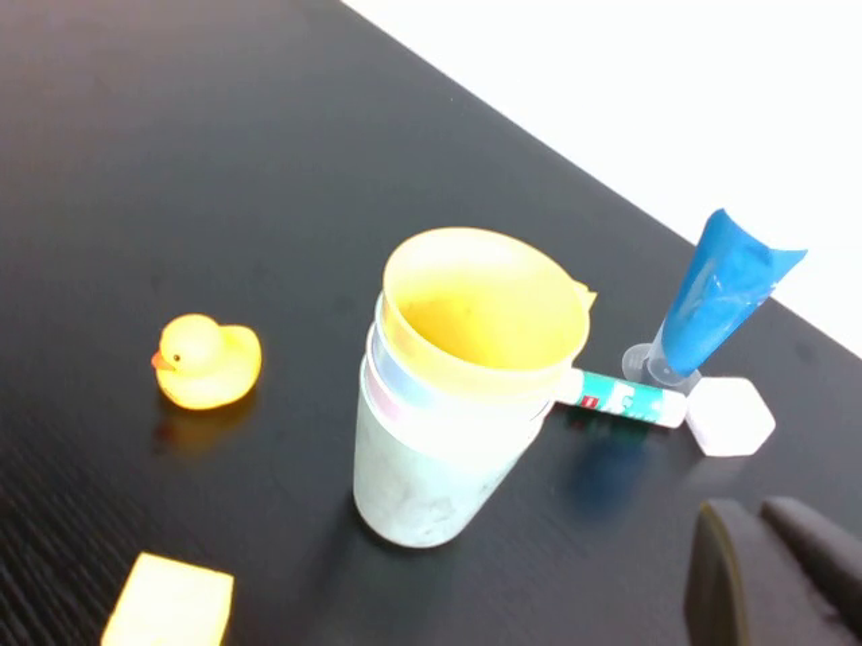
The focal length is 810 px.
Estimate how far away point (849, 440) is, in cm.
46.9
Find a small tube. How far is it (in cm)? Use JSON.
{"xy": [622, 397], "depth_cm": 44.2}
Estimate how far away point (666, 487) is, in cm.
41.5
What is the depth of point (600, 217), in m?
0.58
